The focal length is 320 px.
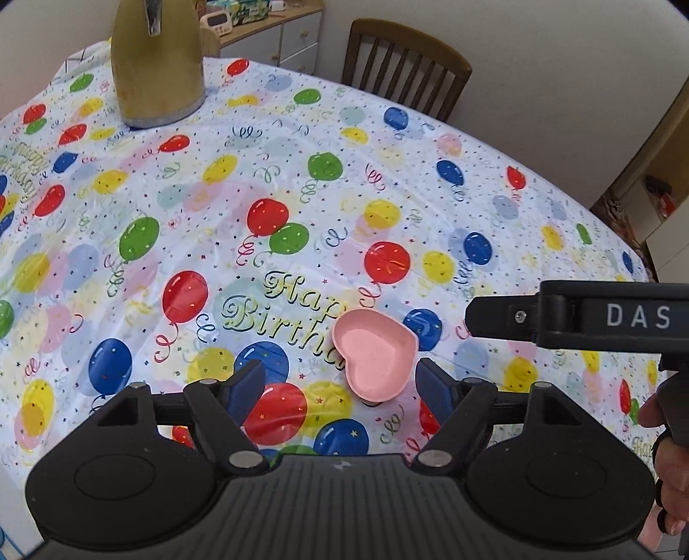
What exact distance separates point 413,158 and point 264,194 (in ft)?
0.689

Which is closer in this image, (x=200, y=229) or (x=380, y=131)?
(x=200, y=229)

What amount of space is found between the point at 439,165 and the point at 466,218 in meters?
0.096

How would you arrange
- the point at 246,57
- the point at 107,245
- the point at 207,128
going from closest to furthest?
the point at 107,245, the point at 207,128, the point at 246,57

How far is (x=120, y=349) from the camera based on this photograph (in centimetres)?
21.0

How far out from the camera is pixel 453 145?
0.440 metres

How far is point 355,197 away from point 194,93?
0.291m

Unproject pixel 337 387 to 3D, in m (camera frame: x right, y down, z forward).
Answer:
(-0.002, 0.077, 0.242)

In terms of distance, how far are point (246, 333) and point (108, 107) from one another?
0.443m

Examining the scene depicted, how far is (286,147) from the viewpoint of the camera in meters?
0.366

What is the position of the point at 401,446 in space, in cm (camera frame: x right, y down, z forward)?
(4.8, 12.5, 22.7)

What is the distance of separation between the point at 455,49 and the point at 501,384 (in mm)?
1064

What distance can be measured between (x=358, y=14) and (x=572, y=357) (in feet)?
3.792

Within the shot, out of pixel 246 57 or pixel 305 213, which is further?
pixel 246 57

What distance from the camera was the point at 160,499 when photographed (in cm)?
4.3

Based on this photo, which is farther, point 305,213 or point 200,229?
point 305,213

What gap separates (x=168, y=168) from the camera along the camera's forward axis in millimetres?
320

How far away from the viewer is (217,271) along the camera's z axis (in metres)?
0.269

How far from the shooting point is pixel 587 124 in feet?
2.599

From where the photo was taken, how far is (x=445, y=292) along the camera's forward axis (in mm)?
305

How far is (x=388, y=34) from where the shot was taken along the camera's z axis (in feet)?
2.665

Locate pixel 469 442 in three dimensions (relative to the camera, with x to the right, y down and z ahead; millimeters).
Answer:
(30, 36, 65)

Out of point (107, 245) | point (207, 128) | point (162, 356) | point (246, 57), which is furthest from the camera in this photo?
point (246, 57)
